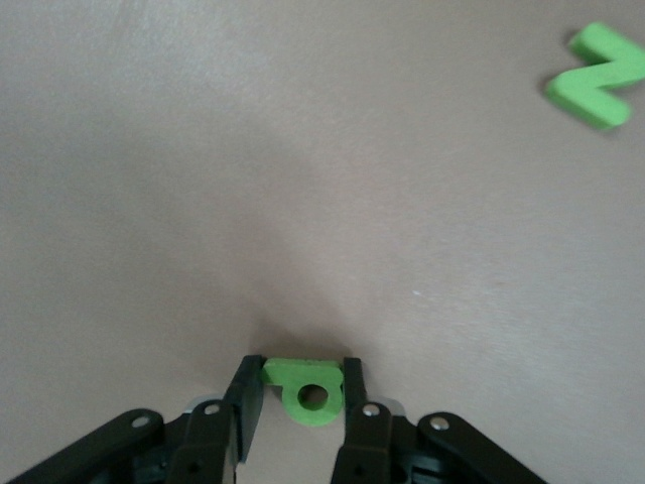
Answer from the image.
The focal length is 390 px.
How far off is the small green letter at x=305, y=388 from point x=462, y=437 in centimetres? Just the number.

6.7

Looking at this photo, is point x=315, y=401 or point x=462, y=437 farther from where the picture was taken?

point x=315, y=401

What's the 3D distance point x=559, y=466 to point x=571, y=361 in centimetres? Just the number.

4.5

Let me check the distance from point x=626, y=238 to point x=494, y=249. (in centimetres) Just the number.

5.5

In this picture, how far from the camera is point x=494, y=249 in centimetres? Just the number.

15.6

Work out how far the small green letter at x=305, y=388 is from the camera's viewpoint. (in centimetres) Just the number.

15.3

